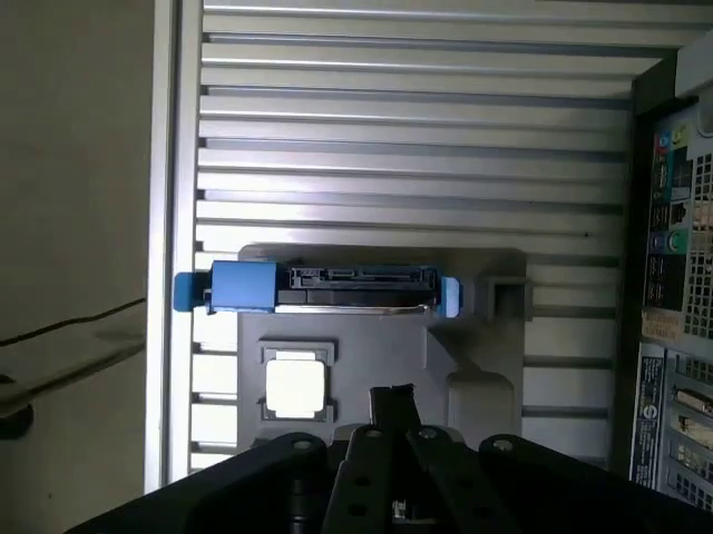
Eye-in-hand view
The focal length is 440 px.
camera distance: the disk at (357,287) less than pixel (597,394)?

Yes

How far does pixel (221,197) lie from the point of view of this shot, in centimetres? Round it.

34 centimetres

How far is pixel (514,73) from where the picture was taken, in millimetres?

330 millimetres

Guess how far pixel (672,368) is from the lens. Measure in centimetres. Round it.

31 centimetres

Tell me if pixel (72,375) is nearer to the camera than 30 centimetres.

No

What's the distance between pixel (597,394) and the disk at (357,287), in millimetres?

257 millimetres

